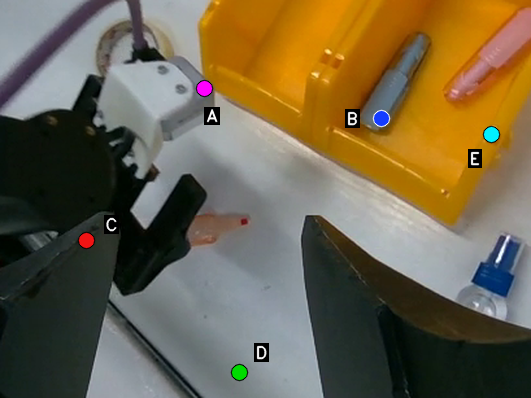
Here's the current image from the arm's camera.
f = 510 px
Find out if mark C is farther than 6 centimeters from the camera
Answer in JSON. {"estimate": true}
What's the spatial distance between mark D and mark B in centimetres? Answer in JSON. {"estimate_cm": 23.6}
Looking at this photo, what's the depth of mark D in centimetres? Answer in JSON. {"estimate_cm": 43.2}
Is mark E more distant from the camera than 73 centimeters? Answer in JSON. {"estimate": false}
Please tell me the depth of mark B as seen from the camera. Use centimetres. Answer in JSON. {"estimate_cm": 39.6}
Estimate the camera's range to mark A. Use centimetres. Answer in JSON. {"estimate_cm": 30.7}
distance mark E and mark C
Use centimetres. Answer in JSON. {"estimate_cm": 26.2}
